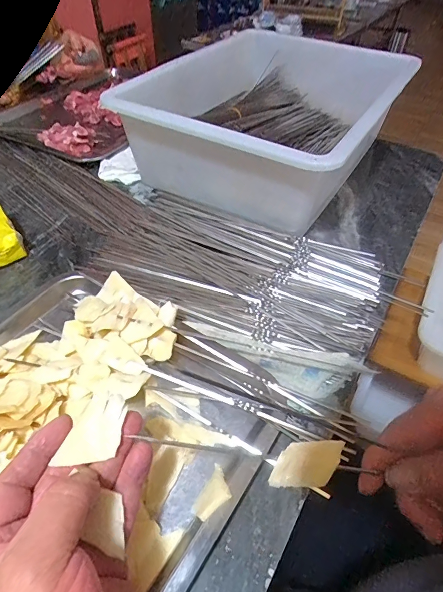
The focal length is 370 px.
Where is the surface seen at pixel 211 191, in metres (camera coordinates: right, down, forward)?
(-0.013, -0.143, 0.511)

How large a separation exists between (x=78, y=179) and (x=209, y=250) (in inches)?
9.77

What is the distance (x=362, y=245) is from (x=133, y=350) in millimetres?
328

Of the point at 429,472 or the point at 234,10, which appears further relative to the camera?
the point at 234,10

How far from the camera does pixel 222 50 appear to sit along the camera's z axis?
0.618 m

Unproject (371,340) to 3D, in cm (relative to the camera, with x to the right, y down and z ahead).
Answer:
(15.8, 4.6, 39.2)

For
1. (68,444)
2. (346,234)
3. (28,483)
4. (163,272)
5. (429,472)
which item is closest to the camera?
(28,483)

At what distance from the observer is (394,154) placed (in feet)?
2.119

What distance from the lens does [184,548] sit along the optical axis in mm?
266

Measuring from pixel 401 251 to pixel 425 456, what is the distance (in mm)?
321

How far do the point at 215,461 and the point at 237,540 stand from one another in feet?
0.183

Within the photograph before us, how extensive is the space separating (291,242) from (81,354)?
28.4 cm

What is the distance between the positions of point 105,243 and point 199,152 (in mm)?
166

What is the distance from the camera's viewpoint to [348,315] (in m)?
0.399

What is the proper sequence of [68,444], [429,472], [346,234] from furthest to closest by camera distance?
[346,234], [68,444], [429,472]

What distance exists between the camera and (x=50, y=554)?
164 mm

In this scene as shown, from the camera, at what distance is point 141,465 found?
244 mm

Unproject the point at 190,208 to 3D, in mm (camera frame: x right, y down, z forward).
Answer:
(-43, -124, 527)

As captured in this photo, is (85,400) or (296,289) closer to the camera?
(85,400)

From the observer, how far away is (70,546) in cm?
17.3

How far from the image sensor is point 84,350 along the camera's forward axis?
35.4cm

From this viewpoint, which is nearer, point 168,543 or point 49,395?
point 168,543

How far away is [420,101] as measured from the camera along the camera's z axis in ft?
1.793
